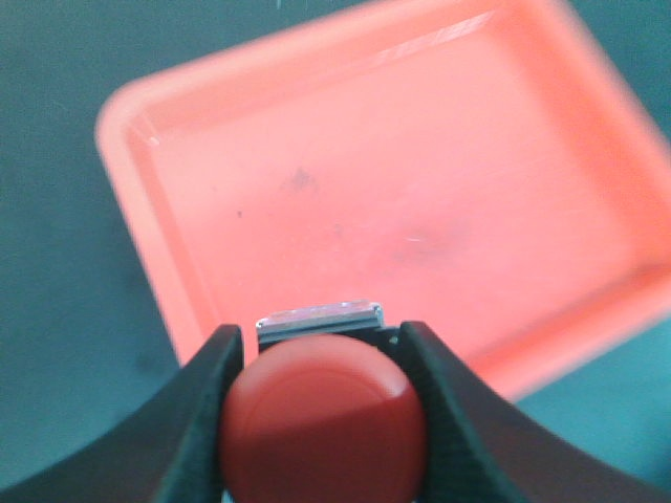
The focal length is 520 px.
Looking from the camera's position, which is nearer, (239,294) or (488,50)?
(239,294)

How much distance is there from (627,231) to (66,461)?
14.47 inches

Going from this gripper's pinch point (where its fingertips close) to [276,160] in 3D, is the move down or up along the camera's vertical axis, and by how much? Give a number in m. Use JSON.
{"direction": "up", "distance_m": 0.077}

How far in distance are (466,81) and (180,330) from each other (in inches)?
10.13

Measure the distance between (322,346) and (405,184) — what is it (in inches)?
10.47

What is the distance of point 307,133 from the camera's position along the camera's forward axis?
1.155 ft

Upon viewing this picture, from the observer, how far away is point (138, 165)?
12.66 inches

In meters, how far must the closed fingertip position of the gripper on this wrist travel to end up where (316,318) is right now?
0.010

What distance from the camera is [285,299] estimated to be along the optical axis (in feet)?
1.053

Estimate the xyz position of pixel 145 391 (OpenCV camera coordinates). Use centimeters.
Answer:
(-10.4, 9.2, 30.3)

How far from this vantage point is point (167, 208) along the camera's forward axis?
0.330 metres

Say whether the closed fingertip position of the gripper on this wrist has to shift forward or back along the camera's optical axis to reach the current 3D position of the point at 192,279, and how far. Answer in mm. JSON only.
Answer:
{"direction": "forward", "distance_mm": 198}

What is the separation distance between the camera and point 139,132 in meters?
0.331

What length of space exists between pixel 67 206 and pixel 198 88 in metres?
0.111

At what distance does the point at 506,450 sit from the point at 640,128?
33.7cm

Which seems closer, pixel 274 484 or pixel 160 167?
pixel 274 484

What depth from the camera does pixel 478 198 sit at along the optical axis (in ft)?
1.142

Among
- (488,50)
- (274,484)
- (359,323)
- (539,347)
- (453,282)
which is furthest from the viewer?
(488,50)

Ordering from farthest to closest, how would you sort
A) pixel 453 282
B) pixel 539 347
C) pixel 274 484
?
pixel 453 282 → pixel 539 347 → pixel 274 484

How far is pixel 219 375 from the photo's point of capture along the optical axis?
92 millimetres

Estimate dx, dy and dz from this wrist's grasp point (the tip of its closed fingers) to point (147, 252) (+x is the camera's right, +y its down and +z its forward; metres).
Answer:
(-0.100, -0.019, 0.172)

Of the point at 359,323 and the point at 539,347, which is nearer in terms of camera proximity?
the point at 359,323

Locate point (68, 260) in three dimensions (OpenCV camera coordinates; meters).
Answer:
(-0.156, 0.018, 0.319)

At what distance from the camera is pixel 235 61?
0.331 meters

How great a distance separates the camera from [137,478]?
0.063 meters

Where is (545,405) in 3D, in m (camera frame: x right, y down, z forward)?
(0.132, 0.104, 0.314)

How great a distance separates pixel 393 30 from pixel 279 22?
82mm
